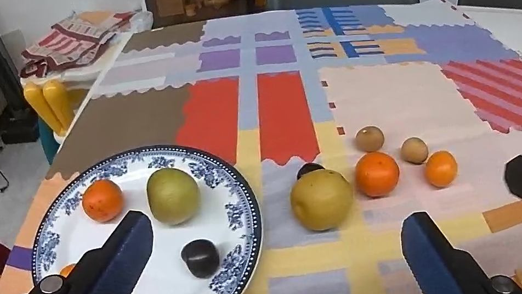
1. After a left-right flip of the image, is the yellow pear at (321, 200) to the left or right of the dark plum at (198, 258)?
left
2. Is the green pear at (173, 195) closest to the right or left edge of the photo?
left
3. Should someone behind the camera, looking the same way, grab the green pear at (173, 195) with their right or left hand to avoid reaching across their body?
left
